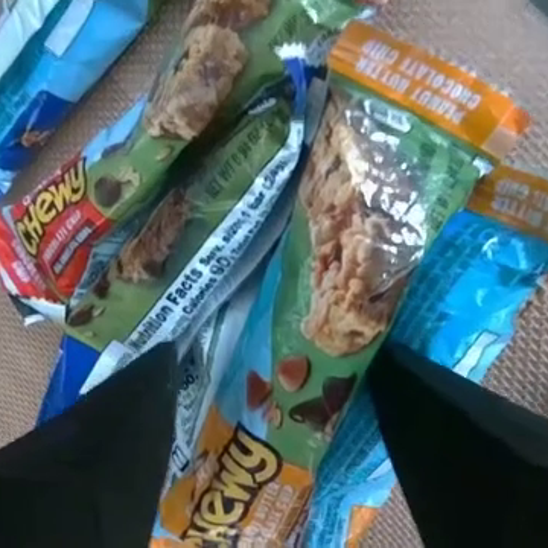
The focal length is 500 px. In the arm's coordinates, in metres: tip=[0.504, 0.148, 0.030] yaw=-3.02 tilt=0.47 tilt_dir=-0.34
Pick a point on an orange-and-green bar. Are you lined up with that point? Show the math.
Orange-and-green bar: at (258, 434)
Spot straight below the gripper: (274, 360)
Gap right in the picture ~ -0.001 m
Gap up in the picture ~ -0.015 m
Picture right, in the arm's axes = (cos(yaw), sin(yaw)) = (cos(-3.02), sin(-3.02)) = (-0.993, -0.121)
Picture up, in the arm's axes = (-sin(yaw), cos(yaw)) = (0.121, -0.993)
Move = gap right * picture right + gap up * picture up = -0.001 * (-0.993, -0.121) + (-0.015) * (0.121, -0.993) = (-0.001, 0.015) m
Goal = tip + move = (0.504, 0.148) + (-0.001, 0.015) = (0.503, 0.163) m
Distance to move = sqrt((-0.001)**2 + 0.015**2) = 0.015 m
Lined up (within 0.02 m)? 0.015 < 0.02, so yes
